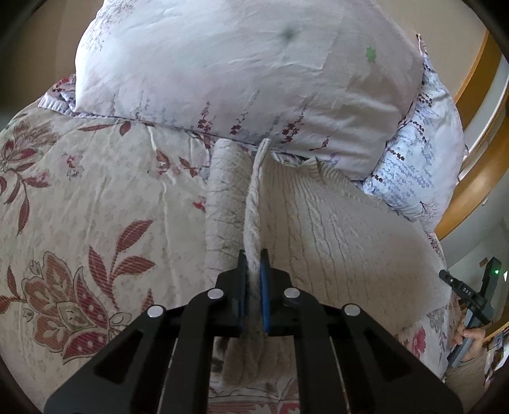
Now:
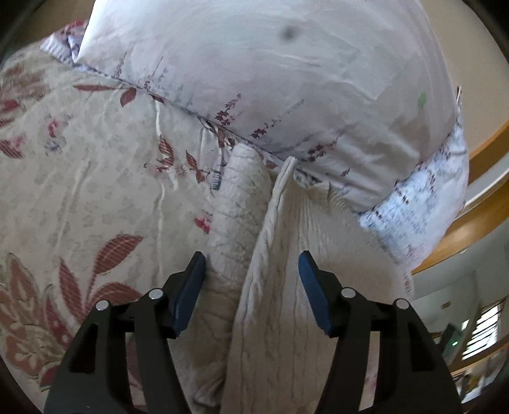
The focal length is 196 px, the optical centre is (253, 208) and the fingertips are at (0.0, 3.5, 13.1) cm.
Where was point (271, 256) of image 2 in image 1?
[261, 213]
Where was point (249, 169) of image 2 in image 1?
[228, 154]
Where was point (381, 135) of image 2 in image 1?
[340, 98]
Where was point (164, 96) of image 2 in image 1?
[153, 120]
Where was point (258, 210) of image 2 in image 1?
[242, 184]
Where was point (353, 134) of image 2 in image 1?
[315, 105]
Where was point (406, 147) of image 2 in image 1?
[374, 103]
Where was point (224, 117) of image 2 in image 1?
[203, 124]
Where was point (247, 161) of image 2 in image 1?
[226, 149]
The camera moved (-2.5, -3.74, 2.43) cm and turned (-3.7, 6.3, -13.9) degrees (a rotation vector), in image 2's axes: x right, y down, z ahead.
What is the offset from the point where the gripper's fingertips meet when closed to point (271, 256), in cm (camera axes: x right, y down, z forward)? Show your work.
In image 1: (261, 213)
Lens distortion: small
Without the rotation = (261, 213) rotated by (3.7, -6.3, 13.9) degrees = (240, 200)
Disparity in y = 200 - 256 = -56 px
Pixels from centre = 200 - 208 = -8 px
Depth = (focal length * move down - pixels from centre * move ahead) / disparity = (196 * (-3.74) - (-8) * 2.43) / (-56) = (-733.04 - (-19.44)) / (-56) = -713.6 / (-56) = 12.7 cm
Right of the camera = (x - centre x) * depth / focal length = (271 - 253) * 12.7 / 196 = 1.2 cm
Down from the camera = (y - centre y) * depth / focal length = (256 - 208) * 12.7 / 196 = 3.1 cm
From the fingertips = (right, down, depth) - fingertips = (1.2, 3.1, 12.7) - (0.0, 3.5, 13.1) = (1.2, -0.4, -0.4) cm
Is that point where the fingertips would close? yes
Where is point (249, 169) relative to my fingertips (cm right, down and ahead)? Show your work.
In image 1: (228, 154)
Lens distortion: small
Without the rotation = (228, 154) rotated by (3.7, -6.3, 13.9) degrees = (221, 132)
Disparity in y = 132 - 169 = -37 px
Pixels from centre = 132 - 208 = -76 px
Depth = (focal length * move down - pixels from centre * move ahead) / disparity = (196 * (-3.74) - (-76) * 2.43) / (-37) = (-733.04 - (-184.68)) / (-37) = -548.36 / (-37) = 14.8 cm
Right of the camera = (x - centre x) * depth / focal length = (249 - 253) * 14.8 / 196 = -0.3 cm
Down from the camera = (y - centre y) * depth / focal length = (169 - 208) * 14.8 / 196 = -2.9 cm
From the fingertips = (right, down, depth) - fingertips = (-0.3, -2.9, 14.8) - (0.0, 3.5, 13.1) = (-0.3, -6.4, 1.7) cm
Is that point where the fingertips would close? no
